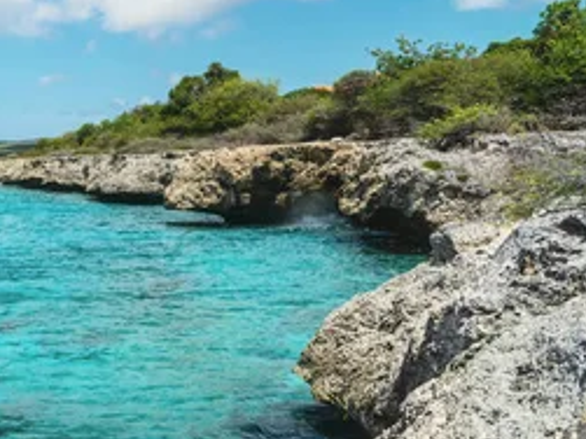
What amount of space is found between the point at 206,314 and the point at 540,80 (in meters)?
26.0

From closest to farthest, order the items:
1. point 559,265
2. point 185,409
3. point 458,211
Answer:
1. point 559,265
2. point 185,409
3. point 458,211

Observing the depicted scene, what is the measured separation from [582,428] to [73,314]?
1155cm

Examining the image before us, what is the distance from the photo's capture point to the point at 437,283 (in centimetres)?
911

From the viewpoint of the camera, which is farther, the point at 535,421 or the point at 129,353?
the point at 129,353

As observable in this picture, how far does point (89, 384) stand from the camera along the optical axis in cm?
1046

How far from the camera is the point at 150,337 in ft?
42.7

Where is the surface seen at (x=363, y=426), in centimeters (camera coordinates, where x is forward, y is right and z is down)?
(834, 65, 199)

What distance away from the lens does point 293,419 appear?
360 inches

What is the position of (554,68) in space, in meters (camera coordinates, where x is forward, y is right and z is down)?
(35.98, 10.30, -6.06)

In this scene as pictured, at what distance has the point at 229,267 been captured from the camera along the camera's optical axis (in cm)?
2041

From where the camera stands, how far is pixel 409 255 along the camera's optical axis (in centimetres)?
2254

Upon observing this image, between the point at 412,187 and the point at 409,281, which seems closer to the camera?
the point at 409,281

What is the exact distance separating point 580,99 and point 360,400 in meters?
29.9

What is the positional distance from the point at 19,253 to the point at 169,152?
25.0 metres

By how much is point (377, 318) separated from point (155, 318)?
6.18m

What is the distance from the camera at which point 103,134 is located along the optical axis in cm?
7682

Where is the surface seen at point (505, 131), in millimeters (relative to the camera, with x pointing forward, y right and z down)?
(30265, 7092, -2987)

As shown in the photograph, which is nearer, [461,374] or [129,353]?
[461,374]

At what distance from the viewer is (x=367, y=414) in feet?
26.7

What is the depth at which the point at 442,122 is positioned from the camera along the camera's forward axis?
29.8m

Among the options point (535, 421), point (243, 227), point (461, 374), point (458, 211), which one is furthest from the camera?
point (243, 227)

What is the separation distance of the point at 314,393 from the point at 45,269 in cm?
1256
